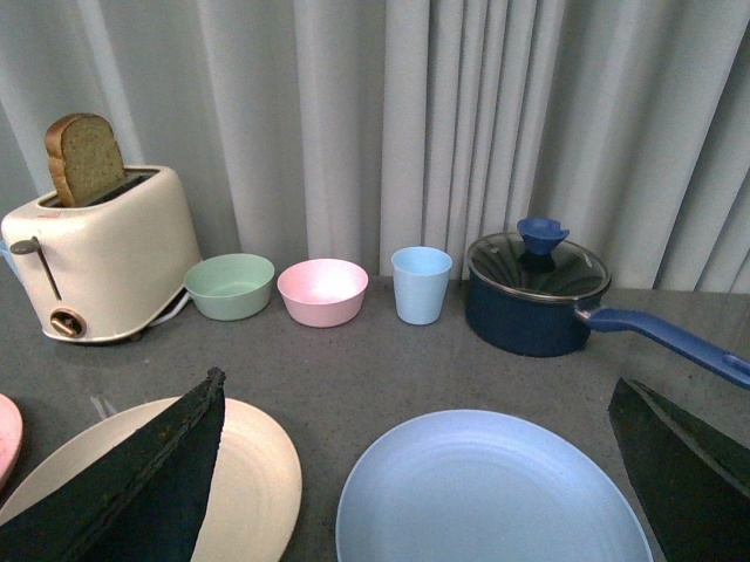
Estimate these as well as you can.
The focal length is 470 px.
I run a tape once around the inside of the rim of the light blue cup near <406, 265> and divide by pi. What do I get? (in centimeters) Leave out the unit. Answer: 7
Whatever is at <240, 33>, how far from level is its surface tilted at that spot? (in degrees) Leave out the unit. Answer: 90
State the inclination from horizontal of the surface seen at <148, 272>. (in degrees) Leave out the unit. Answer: 86
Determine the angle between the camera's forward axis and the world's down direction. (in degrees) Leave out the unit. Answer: 60
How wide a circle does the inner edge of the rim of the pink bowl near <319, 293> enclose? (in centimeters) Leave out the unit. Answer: 10
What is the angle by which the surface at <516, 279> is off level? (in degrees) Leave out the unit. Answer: 1
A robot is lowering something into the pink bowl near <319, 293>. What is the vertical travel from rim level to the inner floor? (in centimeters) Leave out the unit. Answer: 4
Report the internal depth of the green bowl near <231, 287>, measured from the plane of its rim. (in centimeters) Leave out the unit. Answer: 4
